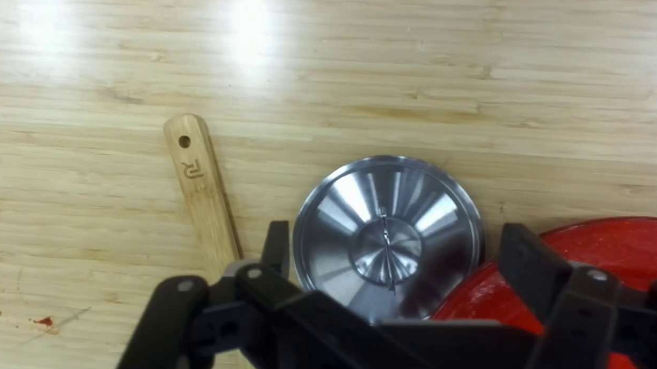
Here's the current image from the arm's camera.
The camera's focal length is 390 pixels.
**How far is the surface at <66, 348> from me, looking through this camera?
[a] 0.130m
[b] 0.285m**
b

**Depth of the surface at <260, 296> from the viewer?
[a] 0.104m
[b] 0.190m**
a

**Compute the norm of the vector from the surface at <260, 296> to the surface at <103, 143>.
[a] 0.112m
[b] 0.205m
[c] 0.376m**
b

